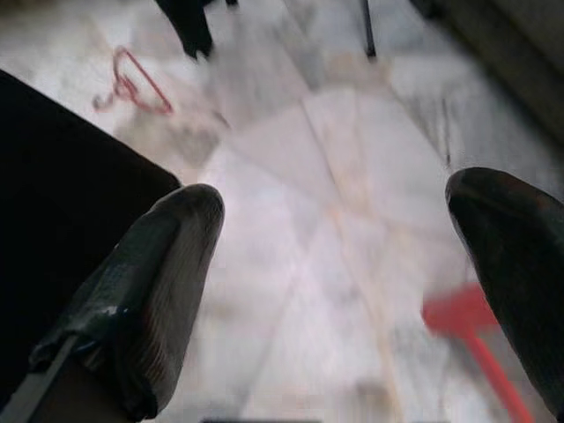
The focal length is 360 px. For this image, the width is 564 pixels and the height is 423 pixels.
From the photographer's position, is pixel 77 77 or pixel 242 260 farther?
pixel 77 77

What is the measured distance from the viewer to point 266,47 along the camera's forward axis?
1016mm

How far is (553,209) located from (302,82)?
927 mm

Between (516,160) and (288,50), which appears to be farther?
(288,50)

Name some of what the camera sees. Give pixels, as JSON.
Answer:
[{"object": "pink hanger", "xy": [133, 83]}]

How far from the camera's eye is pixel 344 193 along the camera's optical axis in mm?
797

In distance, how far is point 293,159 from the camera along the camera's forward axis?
846mm

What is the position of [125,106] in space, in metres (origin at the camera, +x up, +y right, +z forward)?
(0.276, -0.438, 0.983)

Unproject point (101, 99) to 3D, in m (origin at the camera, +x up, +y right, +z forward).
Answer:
(0.303, -0.516, 1.005)

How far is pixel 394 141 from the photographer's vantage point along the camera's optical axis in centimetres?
83.5

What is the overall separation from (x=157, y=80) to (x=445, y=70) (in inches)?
30.78

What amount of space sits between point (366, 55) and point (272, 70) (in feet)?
0.84

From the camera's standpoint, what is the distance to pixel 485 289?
3.46 inches

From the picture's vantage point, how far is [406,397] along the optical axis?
24.36 inches

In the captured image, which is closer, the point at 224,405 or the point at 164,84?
the point at 224,405

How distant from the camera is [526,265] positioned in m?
0.07

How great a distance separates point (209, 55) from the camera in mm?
934

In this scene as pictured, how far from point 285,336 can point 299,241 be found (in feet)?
0.63
